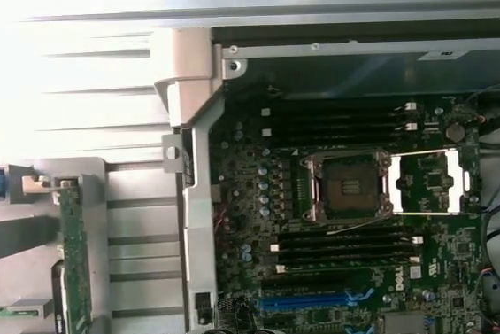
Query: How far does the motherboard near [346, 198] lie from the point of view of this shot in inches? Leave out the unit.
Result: 14
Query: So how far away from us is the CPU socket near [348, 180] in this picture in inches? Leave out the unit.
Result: 14
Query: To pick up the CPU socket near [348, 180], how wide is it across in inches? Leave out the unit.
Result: 3
